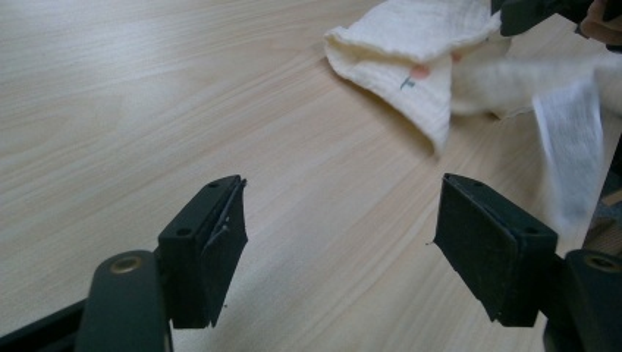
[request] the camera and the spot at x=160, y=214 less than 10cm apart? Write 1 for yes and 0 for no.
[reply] 0
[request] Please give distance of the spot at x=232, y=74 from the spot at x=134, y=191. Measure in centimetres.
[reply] 10.7cm or so.
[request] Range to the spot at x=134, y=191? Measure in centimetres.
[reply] Estimated at 15.6cm.
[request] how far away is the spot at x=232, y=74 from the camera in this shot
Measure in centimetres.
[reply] 22.0cm or so.
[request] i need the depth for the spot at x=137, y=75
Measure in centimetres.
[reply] That's 19.9cm.
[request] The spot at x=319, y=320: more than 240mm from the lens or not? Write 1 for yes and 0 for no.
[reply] 0
